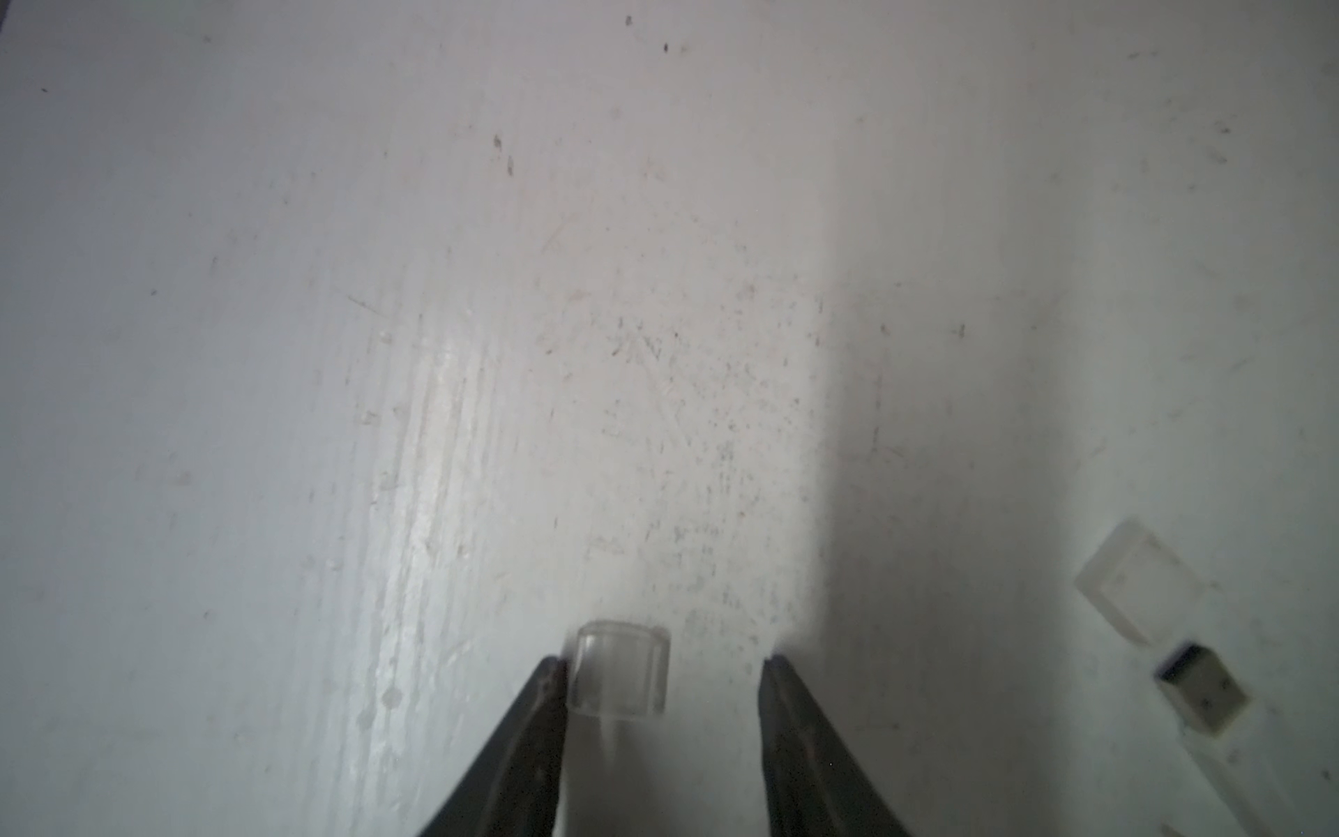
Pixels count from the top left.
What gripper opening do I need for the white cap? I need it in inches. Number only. 1.0
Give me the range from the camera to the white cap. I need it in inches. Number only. 4.2
